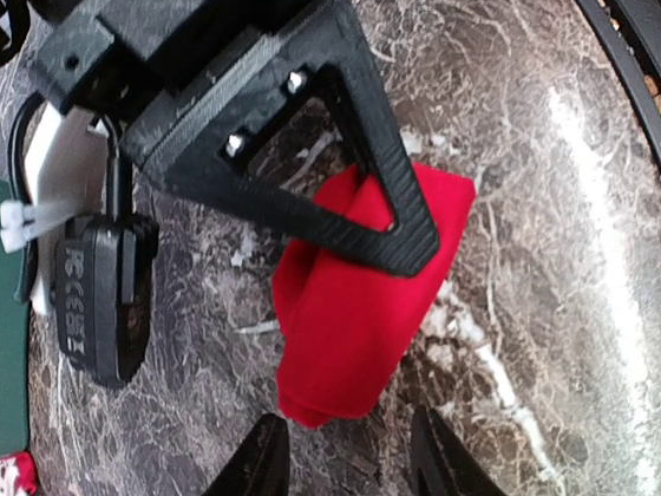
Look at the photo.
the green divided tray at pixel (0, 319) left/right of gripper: left
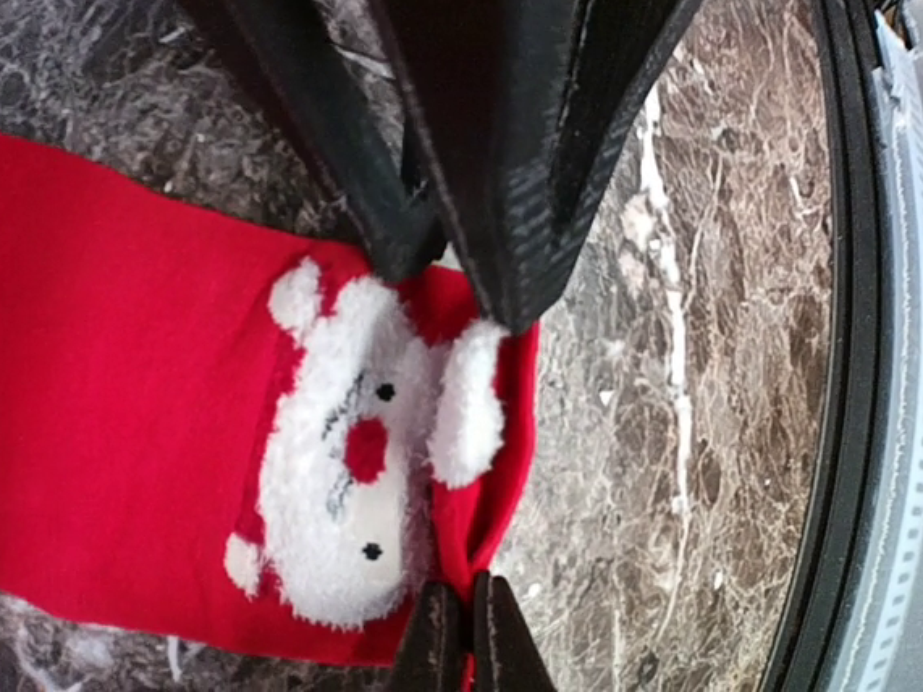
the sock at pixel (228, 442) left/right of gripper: left
